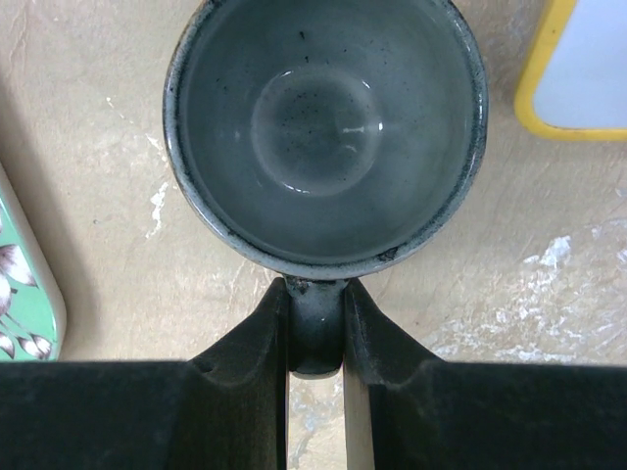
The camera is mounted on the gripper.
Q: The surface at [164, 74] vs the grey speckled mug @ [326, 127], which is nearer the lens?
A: grey speckled mug @ [326, 127]
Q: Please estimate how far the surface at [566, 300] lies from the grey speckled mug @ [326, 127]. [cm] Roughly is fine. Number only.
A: 15
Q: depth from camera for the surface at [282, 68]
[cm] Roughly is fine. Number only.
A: 12
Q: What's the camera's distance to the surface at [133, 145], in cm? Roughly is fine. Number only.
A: 20
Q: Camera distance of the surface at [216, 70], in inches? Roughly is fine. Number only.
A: 4
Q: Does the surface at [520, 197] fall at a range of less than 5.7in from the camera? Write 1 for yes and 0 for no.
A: 0
